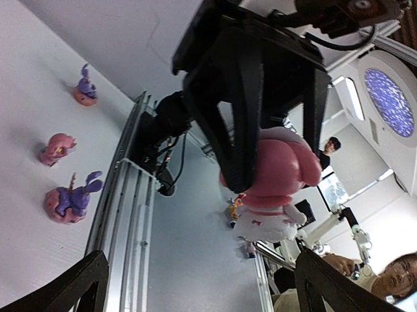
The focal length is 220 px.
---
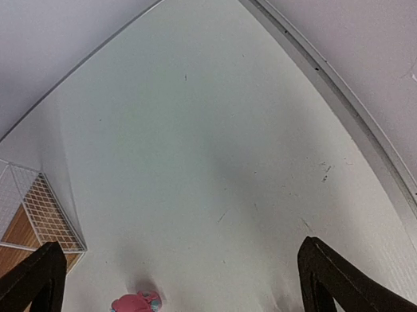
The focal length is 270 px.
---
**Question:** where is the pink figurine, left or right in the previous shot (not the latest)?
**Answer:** right

